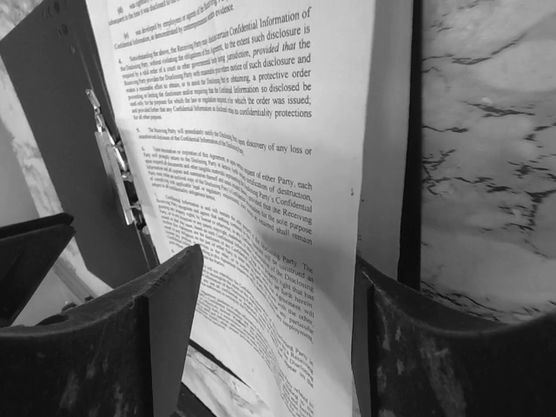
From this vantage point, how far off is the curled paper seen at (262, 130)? The camera sees the curled paper seen at (262, 130) at a depth of 154 millimetres.
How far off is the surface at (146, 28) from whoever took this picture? The range from the camera to the surface at (146, 28) is 187 millimetres.
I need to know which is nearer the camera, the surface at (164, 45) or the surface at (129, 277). From the camera's viewpoint, the closer of the surface at (164, 45) and the surface at (129, 277) is the surface at (164, 45).
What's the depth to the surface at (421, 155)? The surface at (421, 155) lies at roughly 114 millimetres from the camera.
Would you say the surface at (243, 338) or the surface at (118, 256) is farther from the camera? Between the surface at (243, 338) and the surface at (118, 256), the one lying at greater depth is the surface at (118, 256).
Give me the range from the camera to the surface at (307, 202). The surface at (307, 202) is at a depth of 142 millimetres.
